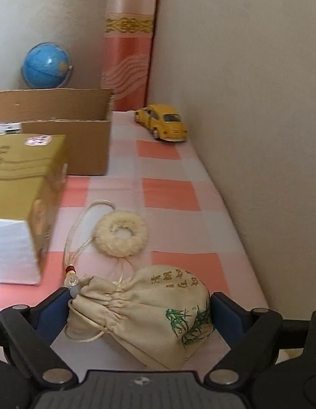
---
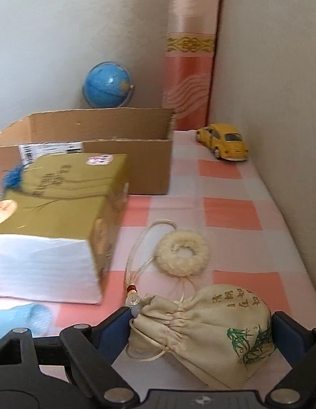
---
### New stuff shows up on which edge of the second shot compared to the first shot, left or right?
left

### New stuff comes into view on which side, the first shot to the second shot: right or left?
left

